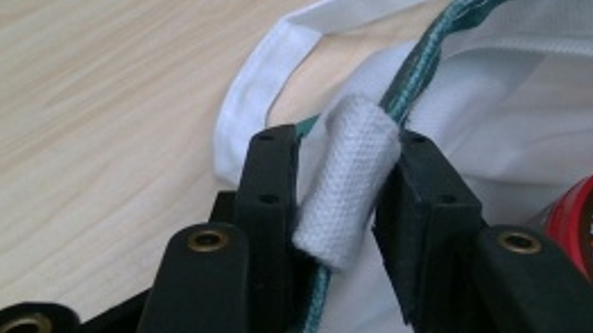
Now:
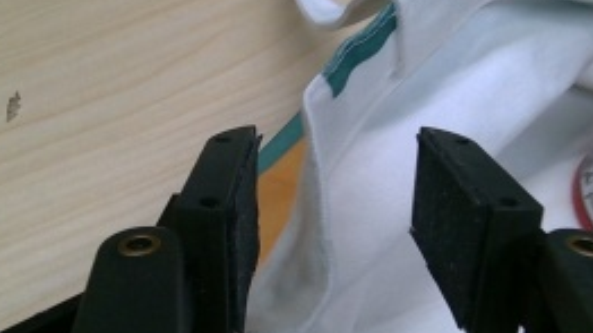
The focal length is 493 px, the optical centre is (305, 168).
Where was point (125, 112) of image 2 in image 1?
[17, 272]
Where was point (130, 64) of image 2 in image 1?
[17, 214]
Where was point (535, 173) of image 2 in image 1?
hidden
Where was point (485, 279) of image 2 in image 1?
on the gripper
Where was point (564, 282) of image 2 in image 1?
on the gripper
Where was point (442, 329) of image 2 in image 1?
out of view
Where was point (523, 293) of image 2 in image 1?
on the gripper
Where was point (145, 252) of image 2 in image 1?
on the gripper
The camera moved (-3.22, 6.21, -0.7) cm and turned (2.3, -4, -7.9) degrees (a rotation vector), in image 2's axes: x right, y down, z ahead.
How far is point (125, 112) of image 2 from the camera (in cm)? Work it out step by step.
In image 1: (17, 272)
Lens distortion: small
Corrected for the turn = (17, 272) rotated by (-2.3, 4, 7.9) degrees = (47, 251)
Parallax in y = 251 - 112 = 139 px
Pixels from centre = 251 - 168 = 83 px
Depth = (focal length * move down - pixels from centre * move ahead) / parallax = (493 * 6.21 - 83 * (-0.7)) / 139 = (3061.53 - (-58.1)) / 139 = 3119.63 / 139 = 22.4 cm
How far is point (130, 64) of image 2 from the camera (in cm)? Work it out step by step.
In image 1: (17, 214)
Lens distortion: small
Corrected for the turn = (17, 214) rotated by (-2.3, 4, 7.9) degrees = (56, 195)
Parallax in y = 195 - 64 = 131 px
Pixels from centre = 195 - 168 = 27 px
Depth = (focal length * move down - pixels from centre * move ahead) / parallax = (493 * 6.21 - 27 * (-0.7)) / 131 = (3061.53 - (-18.9)) / 131 = 3080.43 / 131 = 23.5 cm
